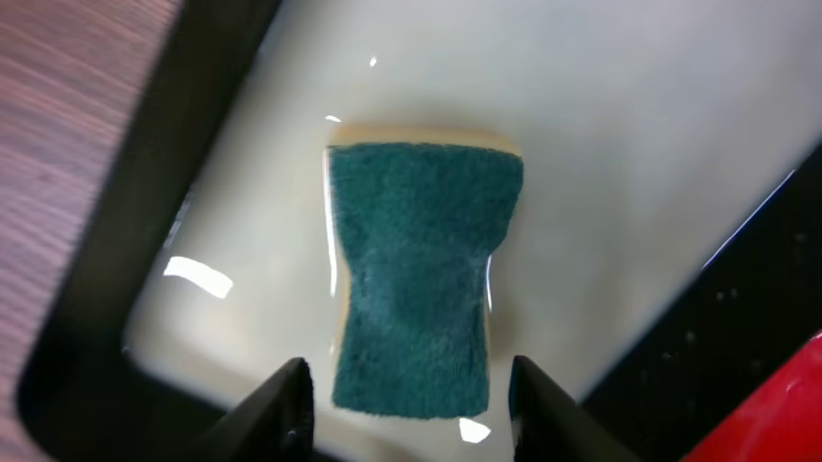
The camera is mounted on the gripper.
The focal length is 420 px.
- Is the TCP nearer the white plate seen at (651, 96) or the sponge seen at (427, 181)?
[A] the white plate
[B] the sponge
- B
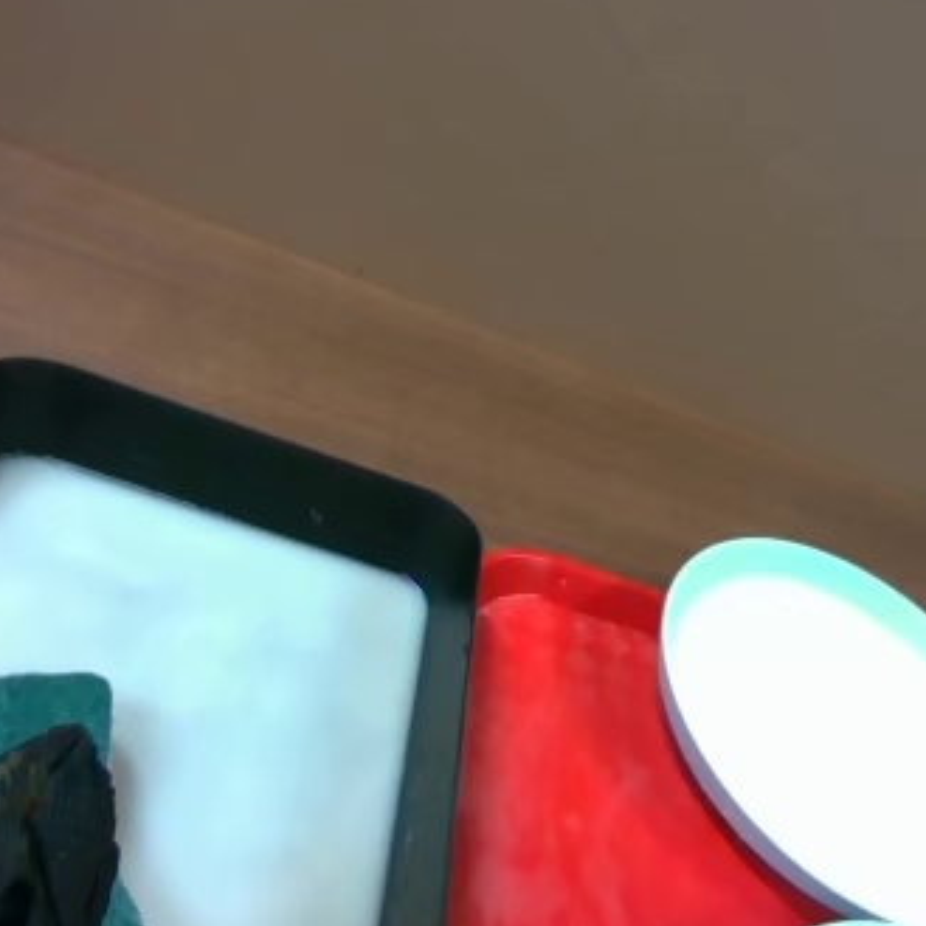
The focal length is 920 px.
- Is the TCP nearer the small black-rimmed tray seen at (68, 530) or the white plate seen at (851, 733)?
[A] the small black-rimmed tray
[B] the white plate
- A
